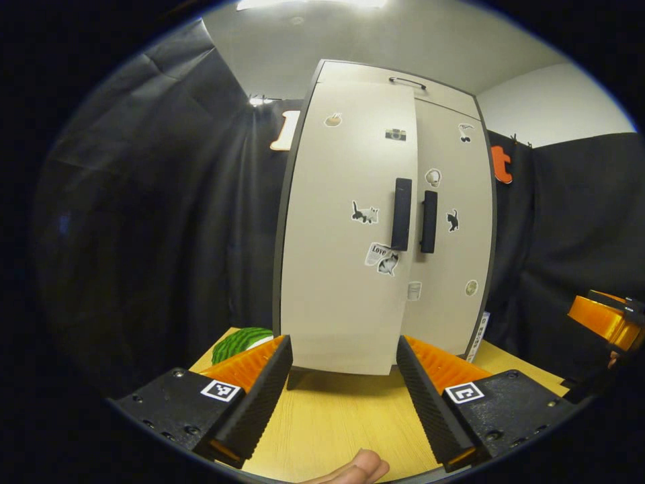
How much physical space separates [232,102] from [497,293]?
1712mm

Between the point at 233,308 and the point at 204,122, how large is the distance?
3.211ft

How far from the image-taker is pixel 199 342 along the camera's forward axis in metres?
0.711

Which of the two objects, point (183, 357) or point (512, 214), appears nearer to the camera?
point (183, 357)

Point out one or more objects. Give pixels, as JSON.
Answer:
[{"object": "black handle", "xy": [401, 214]}, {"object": "beige shoe cabinet", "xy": [347, 202]}, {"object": "wooden table", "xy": [334, 423]}]

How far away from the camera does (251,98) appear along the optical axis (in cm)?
90.5

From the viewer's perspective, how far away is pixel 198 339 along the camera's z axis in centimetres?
71.1

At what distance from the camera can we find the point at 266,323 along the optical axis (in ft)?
3.379

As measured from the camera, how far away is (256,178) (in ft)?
3.302

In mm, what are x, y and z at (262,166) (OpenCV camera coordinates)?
(-315, -435, 1007)

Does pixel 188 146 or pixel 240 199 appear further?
pixel 240 199

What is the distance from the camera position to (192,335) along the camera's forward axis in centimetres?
67.5

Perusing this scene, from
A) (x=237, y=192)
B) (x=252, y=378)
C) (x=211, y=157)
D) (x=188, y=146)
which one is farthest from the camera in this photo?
(x=237, y=192)

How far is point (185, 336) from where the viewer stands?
627 mm

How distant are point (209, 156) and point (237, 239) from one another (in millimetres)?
465

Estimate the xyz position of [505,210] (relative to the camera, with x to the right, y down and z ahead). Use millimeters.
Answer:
(943, -193, 804)

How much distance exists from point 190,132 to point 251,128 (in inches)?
21.01

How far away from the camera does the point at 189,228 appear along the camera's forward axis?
69.0 cm
